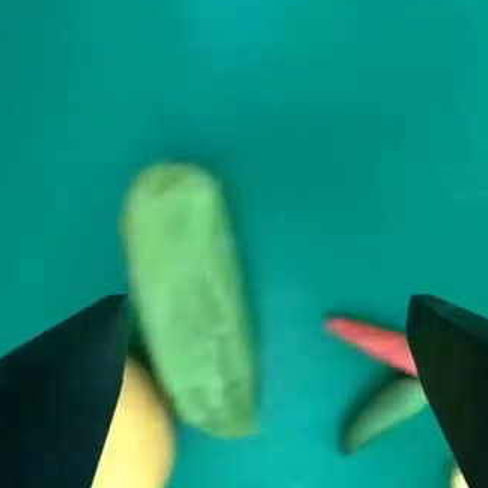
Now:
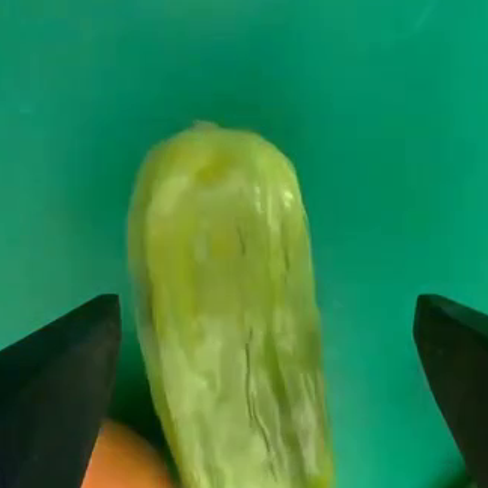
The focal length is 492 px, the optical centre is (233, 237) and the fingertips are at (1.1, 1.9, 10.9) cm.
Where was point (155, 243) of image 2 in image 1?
[135, 226]
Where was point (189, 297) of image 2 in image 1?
[153, 256]
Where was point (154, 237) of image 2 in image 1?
[135, 223]
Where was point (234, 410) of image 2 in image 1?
[182, 322]
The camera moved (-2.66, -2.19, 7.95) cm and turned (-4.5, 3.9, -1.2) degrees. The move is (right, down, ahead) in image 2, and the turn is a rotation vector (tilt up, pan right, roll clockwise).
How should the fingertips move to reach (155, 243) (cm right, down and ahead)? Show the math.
In image 1: (135, 226)
Lens distortion: small
Corrected for the turn = (135, 226) rotated by (4.5, -3.9, 1.2) degrees = (100, 184)
Disparity in y = 184 - 243 = -59 px
Pixels from centre = 184 - 237 = -53 px
Depth = (focal length × move down - pixels from centre × move ahead) / disparity = (492 × (-2.19) - (-53) × 7.95) / (-59) = (-1077.48 - (-421.35)) / (-59) = -656.13 / (-59) = 11.1 cm
Right of the camera = (x - centre x) × depth / focal length = (155 - 233) × 11.1 / 492 = -1.8 cm
Down from the camera = (y - centre y) × depth / focal length = (243 - 237) × 11.1 / 492 = 0.1 cm
Offset = (right, down, depth) - fingertips = (-1.8, 0.1, 11.1) - (1.1, 1.9, 10.9) = (-2.9, -1.8, 0.2) cm
If I closed now, would that point be between the fingertips? maybe
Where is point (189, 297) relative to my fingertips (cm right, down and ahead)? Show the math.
In image 1: (153, 256)
Lens distortion: small
Corrected for the turn = (153, 256) rotated by (4.5, -3.9, 1.2) degrees = (118, 215)
Disparity in y = 215 - 297 = -82 px
Pixels from centre = 215 - 237 = -22 px
Depth = (focal length × move down - pixels from centre × move ahead) / disparity = (492 × (-2.19) - (-22) × 7.95) / (-82) = (-1077.48 - (-174.9)) / (-82) = -902.58 / (-82) = 11.0 cm
Right of the camera = (x - centre x) × depth / focal length = (189 - 233) × 11.0 / 492 = -1.0 cm
Down from the camera = (y - centre y) × depth / focal length = (297 - 237) × 11.0 / 492 = 1.3 cm
Offset = (right, down, depth) - fingertips = (-1.0, 1.3, 11.0) - (1.1, 1.9, 10.9) = (-2.1, -0.6, 0.1) cm
If I closed now, would that point be between the fingertips? maybe
